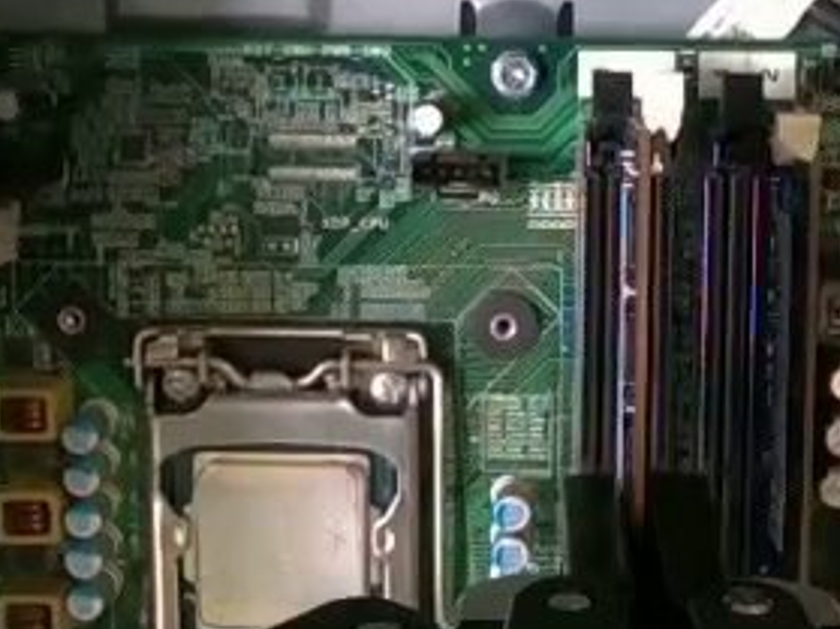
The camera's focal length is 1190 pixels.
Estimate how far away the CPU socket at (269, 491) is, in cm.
20.4
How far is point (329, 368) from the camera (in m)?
0.204
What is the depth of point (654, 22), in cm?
21.1
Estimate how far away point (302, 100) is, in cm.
20.4
